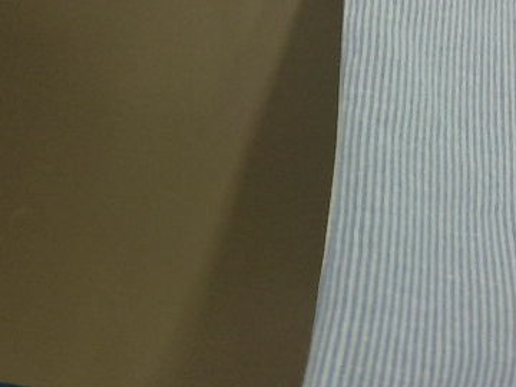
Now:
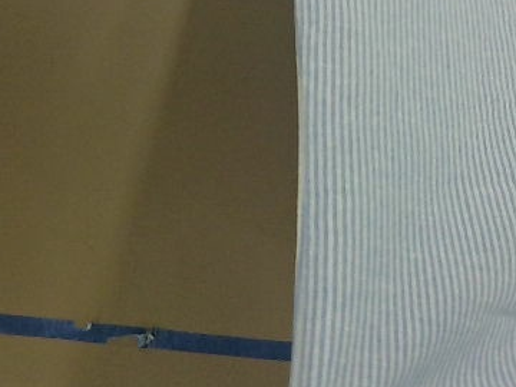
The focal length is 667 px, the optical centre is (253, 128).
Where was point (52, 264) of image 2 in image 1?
[93, 334]
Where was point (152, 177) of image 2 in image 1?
[213, 239]
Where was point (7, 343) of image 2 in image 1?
out of view
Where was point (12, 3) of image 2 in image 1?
[67, 34]
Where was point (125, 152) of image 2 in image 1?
[184, 209]
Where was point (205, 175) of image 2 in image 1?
[275, 241]
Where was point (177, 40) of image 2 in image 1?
[249, 82]
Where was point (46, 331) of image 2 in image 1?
out of view
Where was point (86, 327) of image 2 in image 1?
out of view
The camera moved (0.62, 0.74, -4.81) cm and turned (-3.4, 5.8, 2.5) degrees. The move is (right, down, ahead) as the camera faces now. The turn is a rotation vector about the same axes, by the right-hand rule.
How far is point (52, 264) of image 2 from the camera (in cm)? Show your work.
Same point in image 1: (93, 334)
Lens distortion: small
Corrected for the turn = (93, 334) rotated by (3.4, -5.8, -2.5) degrees = (31, 305)
Shift in y = 305 − 264 = 41 px
Pixels from centre = 305 − 128 = 177 px
Depth = (focal length × move down − pixels from centre × move ahead) ÷ shift = (667 × 0.74 − 177 × (-4.81)) ÷ 41 = (493.58 − (-851.37)) ÷ 41 = 1344.95 ÷ 41 = 32.8 cm
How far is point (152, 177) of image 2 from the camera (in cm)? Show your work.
Same point in image 1: (213, 239)
Lens distortion: small
Corrected for the turn = (213, 239) rotated by (3.4, -5.8, -2.5) degrees = (149, 203)
Shift in y = 203 − 177 = 26 px
Pixels from centre = 203 − 128 = 75 px
Depth = (focal length × move down − pixels from centre × move ahead) ÷ shift = (667 × 0.74 − 75 × (-4.81)) ÷ 26 = (493.58 − (-360.75)) ÷ 26 = 854.33 ÷ 26 = 32.9 cm
